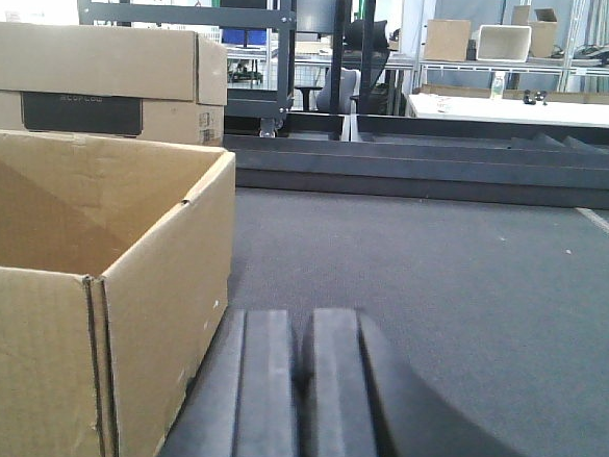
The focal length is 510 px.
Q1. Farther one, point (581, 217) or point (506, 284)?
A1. point (581, 217)

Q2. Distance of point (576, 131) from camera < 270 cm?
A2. Yes

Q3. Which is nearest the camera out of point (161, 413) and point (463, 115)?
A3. point (161, 413)

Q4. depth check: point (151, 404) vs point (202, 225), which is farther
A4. point (202, 225)

